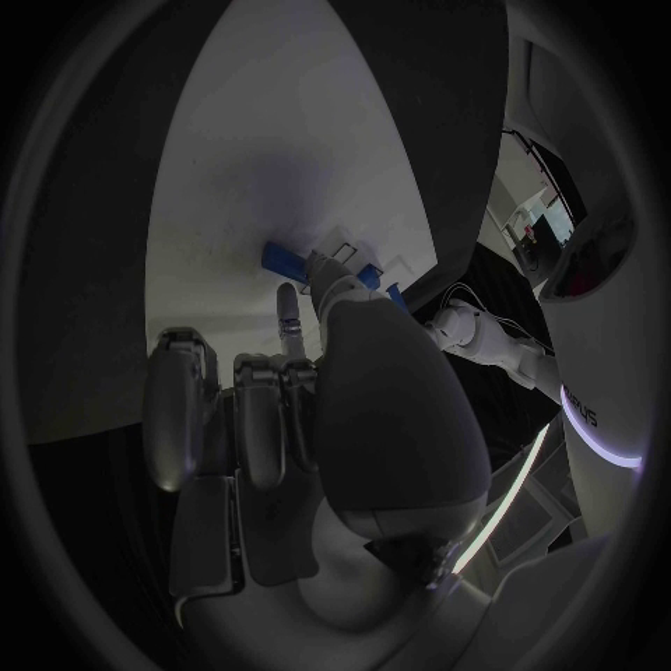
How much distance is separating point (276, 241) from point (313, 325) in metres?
0.166

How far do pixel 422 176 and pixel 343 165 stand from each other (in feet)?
0.269

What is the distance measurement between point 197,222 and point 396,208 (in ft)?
0.495

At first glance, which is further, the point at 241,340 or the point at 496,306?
the point at 496,306

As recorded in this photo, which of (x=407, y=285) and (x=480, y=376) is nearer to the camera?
(x=407, y=285)

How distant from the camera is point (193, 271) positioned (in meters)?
0.098

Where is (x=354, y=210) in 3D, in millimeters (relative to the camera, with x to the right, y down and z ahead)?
(18, -75, 128)

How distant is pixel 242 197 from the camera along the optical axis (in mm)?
81

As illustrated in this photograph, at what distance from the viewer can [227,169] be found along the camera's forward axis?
0.065 metres

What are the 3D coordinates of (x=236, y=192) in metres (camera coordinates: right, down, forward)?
(-0.047, -0.058, 0.077)

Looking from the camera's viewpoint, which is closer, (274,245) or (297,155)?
(297,155)

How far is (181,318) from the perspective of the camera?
119 millimetres

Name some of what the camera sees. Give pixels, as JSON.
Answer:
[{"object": "white board", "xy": [280, 126]}]

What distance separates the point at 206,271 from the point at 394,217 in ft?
0.522

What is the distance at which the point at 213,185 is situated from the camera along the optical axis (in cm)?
6.7

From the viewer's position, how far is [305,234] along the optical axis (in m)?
0.126

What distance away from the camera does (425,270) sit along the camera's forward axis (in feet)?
1.067

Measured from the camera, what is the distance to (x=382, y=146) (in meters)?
0.090
